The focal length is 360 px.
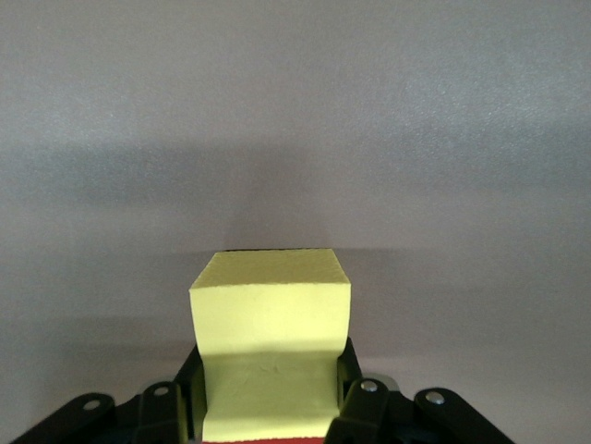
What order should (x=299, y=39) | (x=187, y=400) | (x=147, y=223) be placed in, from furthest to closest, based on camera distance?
1. (x=147, y=223)
2. (x=299, y=39)
3. (x=187, y=400)

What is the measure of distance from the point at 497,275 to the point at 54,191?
0.782 feet

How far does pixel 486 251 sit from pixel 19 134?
248 mm

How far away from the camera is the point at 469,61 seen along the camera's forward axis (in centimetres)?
16.7

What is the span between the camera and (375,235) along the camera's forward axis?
0.186 metres

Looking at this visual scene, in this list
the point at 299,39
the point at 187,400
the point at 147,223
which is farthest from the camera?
the point at 147,223

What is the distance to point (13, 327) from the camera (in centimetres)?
20.5

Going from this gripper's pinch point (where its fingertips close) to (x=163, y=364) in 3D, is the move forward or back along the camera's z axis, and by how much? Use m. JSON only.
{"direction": "forward", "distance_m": 0.043}

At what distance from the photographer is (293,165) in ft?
0.589

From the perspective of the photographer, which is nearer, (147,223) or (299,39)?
(299,39)

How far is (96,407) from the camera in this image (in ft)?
0.338

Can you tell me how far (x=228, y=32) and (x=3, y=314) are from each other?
0.200 metres

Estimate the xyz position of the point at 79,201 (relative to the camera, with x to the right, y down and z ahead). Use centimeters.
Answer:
(-11.5, -1.2, 18.7)

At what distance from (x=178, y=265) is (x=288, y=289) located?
0.088m

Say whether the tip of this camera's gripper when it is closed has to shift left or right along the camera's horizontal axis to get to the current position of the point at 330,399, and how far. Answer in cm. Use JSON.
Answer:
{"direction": "right", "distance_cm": 2.3}

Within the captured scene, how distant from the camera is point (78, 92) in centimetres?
17.5

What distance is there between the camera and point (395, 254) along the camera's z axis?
188 mm

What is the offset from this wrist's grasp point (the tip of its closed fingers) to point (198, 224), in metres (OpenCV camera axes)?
(-0.042, -0.059, 0.024)

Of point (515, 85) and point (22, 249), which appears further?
point (22, 249)

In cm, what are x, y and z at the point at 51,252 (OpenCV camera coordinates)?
(-13.5, 1.6, 19.4)

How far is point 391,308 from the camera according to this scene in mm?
195

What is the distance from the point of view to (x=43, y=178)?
185mm

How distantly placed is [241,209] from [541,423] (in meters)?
0.213

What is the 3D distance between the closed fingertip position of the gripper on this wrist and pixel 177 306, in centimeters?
6.7

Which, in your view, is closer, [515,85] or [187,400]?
[187,400]

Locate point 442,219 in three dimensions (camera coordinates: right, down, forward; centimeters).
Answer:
(7.4, -0.2, 18.3)

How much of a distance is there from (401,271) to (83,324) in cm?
18.1
